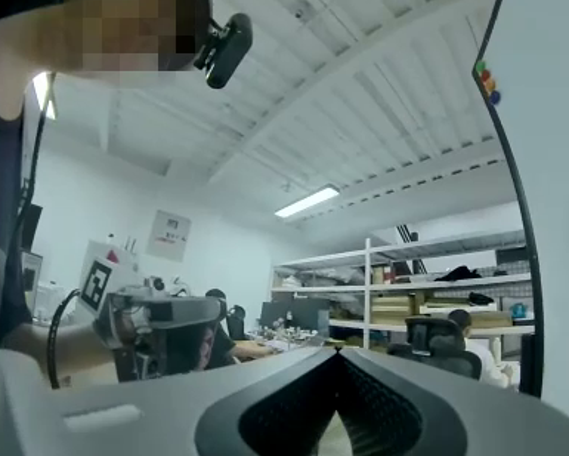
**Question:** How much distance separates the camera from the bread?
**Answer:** I can't find the bread in this picture.

**Question:** What depth does the camera see the spot at (x=243, y=212) at?
**Answer:** Approximately 3.48 m

**Question:** Give me the range from the camera to the spot at (x=306, y=151).
**Answer:** Approximately 2.46 m

**Question:** Determine whether the poster is located at a distance greater than 6 m from the camera.
**Answer:** No

